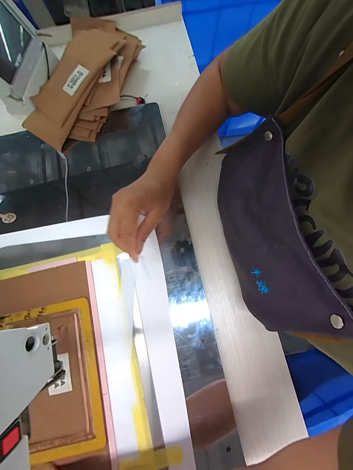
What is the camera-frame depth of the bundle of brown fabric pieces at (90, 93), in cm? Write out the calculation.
Opposite edges: (113, 21), (51, 146)
Physical span parallel to the image plane ≈ 29.8 cm
Span in pixels = sqrt((113 - 51)^2 + (146 - 21)^2) = 140 px
Focal length ≈ 170 px
Distance = focal length * physical span / span in pixels = 170 * 29.8 / 140 = 36.2 cm
